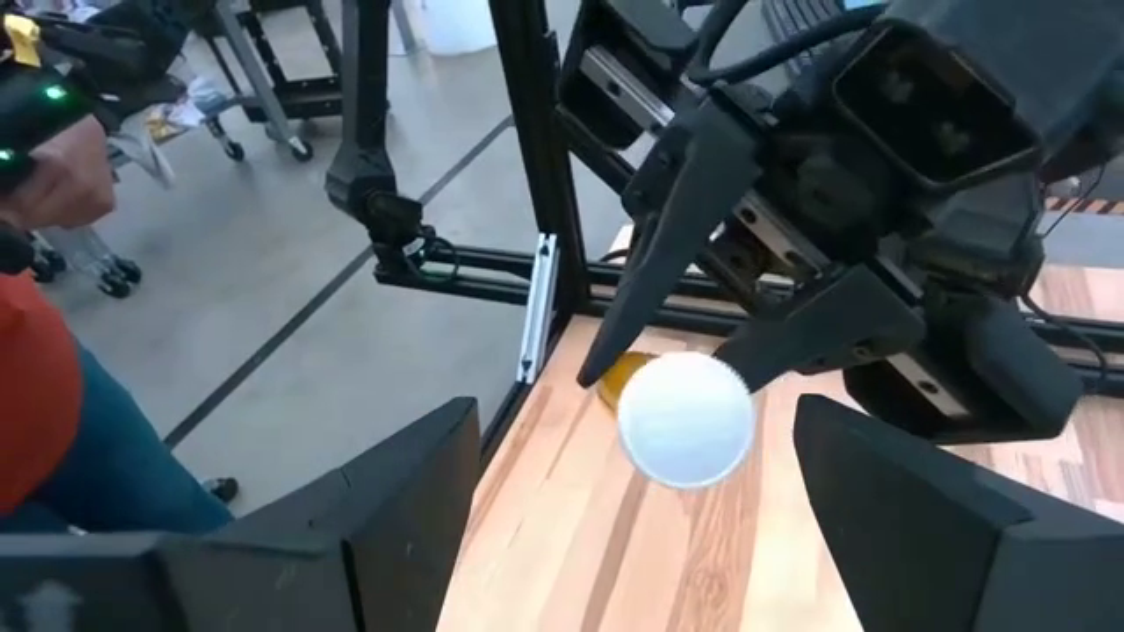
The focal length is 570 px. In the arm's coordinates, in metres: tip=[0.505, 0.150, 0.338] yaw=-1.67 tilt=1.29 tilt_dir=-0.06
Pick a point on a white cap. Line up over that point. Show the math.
White cap: pixel (684, 418)
Spot straight below the gripper: (628, 421)
Offset right in the picture ≈ 0.011 m
Offset up in the picture ≈ 0.001 m
Picture right, in the arm's axes = (cos(yaw), sin(yaw)) = (cos(-1.67), sin(-1.67)) = (-0.099, -0.995)
Picture up, in the arm's axes = (-sin(yaw), cos(yaw)) = (0.995, -0.099)
Move = offset right × picture right + offset up × picture up = 0.011 × (-0.099, -0.995) + 0.001 × (0.995, -0.099) = (0.000, -0.011) m
New position = tip + move = (0.505, 0.150) + (0.000, -0.011) = (0.505, 0.139) m
Distance to move = √(0.000² + (-0.011)²) = 0.011 m
Lined up before the move (within 0.02 m)? 0.011 < 0.02, so yes
